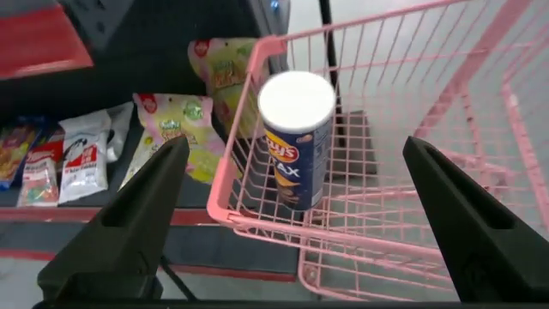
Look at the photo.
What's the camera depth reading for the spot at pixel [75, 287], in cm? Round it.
6
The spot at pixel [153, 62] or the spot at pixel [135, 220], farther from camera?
spot at pixel [153, 62]
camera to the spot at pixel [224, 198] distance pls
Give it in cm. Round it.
32
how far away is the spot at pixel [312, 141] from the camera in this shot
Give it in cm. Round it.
25
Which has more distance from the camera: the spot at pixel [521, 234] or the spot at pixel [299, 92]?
spot at pixel [299, 92]
